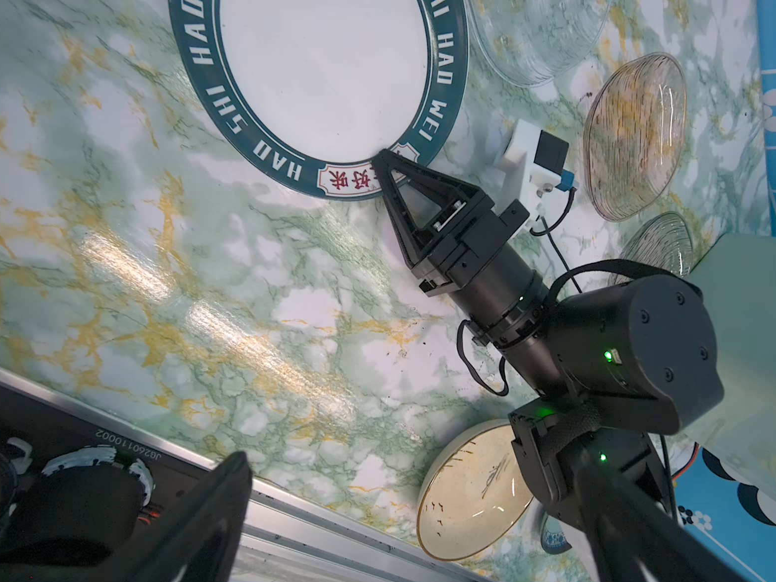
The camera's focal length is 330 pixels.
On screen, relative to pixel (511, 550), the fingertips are higher.
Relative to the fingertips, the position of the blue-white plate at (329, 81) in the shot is higher.
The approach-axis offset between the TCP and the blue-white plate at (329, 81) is 19.9 cm.
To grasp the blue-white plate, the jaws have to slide left.
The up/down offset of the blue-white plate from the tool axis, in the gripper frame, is 9.9 cm up.
